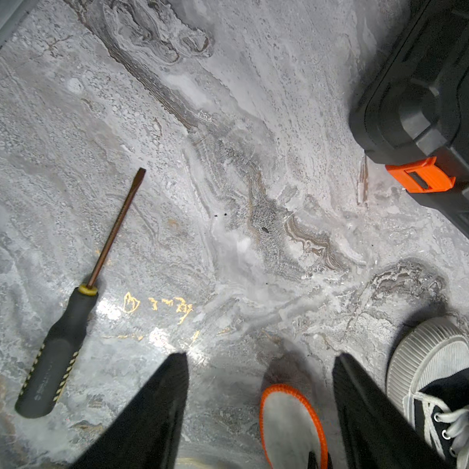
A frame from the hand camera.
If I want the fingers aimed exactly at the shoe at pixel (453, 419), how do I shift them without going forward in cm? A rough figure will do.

right by 20cm, down by 20cm

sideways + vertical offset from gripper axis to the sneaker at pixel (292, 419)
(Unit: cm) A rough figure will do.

right by 3cm, down by 19cm

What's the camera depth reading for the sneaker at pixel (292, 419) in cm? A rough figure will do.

approx. 26cm

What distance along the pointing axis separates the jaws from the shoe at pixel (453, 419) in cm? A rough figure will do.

approx. 9cm

